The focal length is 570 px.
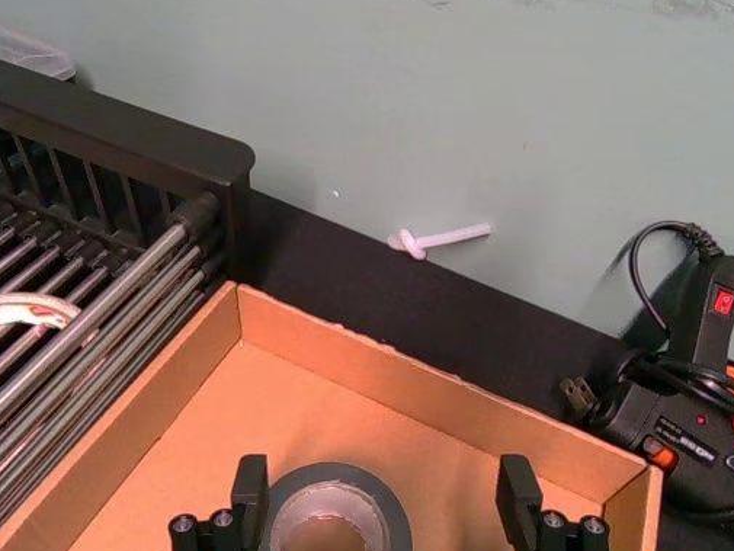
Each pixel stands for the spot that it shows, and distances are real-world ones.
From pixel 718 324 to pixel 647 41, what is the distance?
12.2 cm

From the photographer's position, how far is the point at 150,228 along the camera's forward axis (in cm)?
30.6

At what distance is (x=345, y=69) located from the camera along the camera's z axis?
30.4 centimetres

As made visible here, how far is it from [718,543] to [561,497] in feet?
0.223

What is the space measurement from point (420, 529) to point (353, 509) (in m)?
0.033

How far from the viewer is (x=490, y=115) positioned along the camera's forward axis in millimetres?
283

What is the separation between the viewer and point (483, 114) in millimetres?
284

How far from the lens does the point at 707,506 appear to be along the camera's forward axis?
0.231 metres

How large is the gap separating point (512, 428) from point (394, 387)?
5.6 cm

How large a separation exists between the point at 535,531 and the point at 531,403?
0.449 feet

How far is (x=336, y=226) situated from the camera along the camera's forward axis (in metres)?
0.371

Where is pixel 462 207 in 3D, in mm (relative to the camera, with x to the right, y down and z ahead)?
(54, -38, 324)

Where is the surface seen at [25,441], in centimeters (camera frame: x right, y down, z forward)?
(-11.7, 5.7, 19.1)

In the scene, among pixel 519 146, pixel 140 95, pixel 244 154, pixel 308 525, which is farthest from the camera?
pixel 140 95

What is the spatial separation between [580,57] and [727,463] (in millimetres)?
180

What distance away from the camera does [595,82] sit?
250mm

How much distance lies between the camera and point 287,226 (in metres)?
0.367

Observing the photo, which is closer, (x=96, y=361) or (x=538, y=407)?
(x=96, y=361)

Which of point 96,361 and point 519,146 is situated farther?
point 519,146

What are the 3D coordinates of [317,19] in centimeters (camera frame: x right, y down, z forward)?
(-2.5, -12.9, 29.4)

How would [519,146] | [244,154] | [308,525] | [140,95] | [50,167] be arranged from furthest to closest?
[140,95] → [50,167] → [519,146] → [244,154] → [308,525]

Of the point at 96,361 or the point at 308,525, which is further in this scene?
the point at 308,525

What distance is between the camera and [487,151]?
295 millimetres
